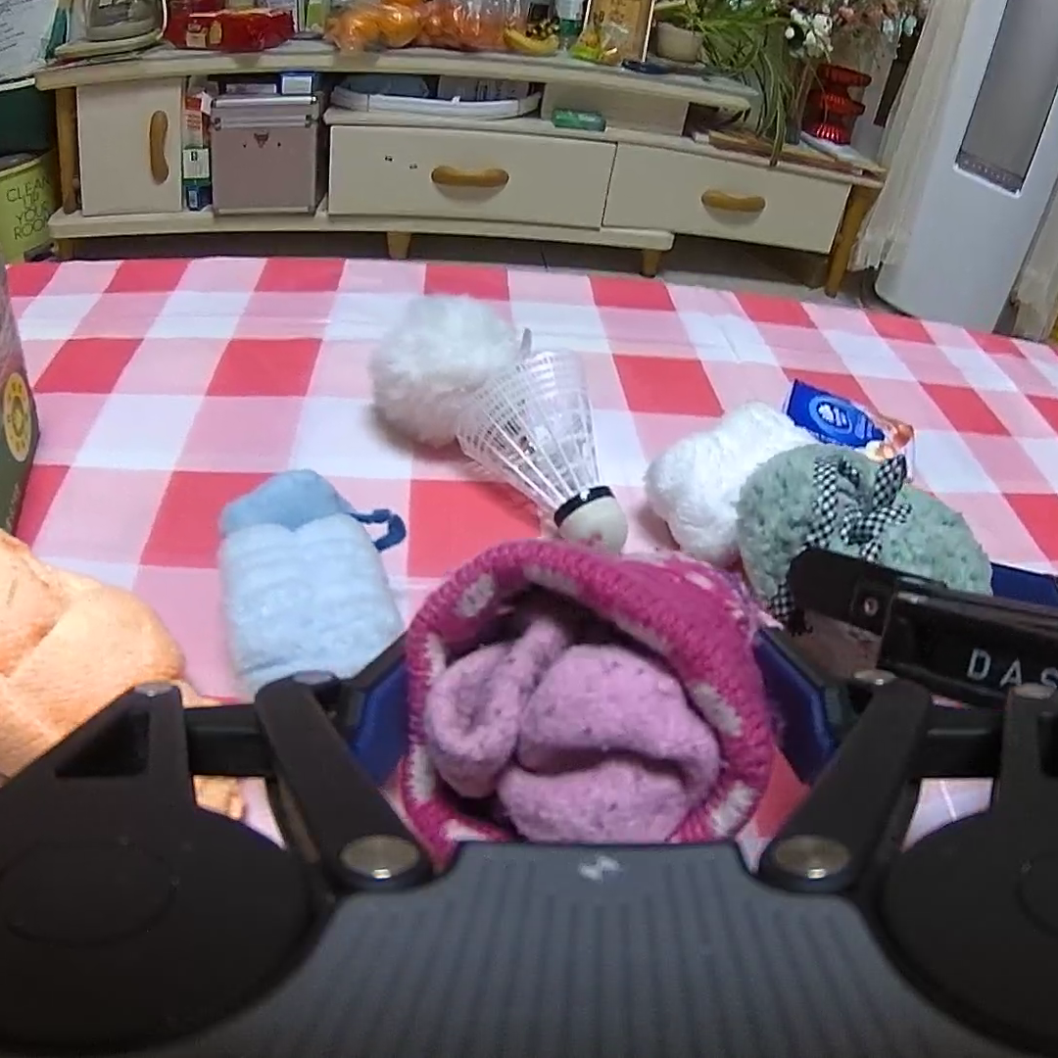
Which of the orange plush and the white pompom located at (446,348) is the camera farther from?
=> white pompom
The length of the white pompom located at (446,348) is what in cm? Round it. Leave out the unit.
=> 6
